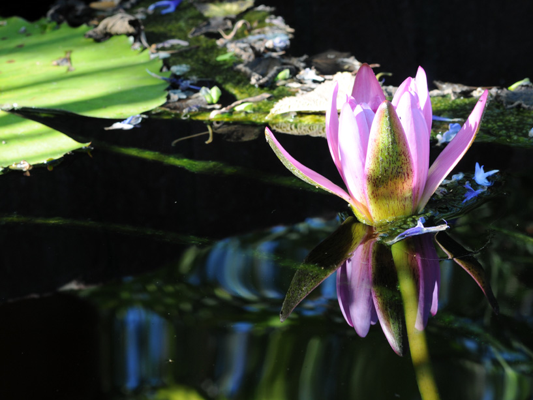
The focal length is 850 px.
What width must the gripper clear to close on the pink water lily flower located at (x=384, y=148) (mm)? About 87 millimeters.
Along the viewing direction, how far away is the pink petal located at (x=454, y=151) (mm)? 386 millimeters, roughly.
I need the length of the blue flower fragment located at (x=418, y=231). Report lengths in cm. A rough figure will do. It measures roughly 3 centimeters.
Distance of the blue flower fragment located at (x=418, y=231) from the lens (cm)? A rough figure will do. Roughly 38 centimeters.
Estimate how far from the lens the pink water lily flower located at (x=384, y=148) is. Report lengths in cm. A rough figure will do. That's 36 centimeters.
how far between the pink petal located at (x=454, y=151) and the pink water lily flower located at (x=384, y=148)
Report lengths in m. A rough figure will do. Best guess: 0.04 meters.
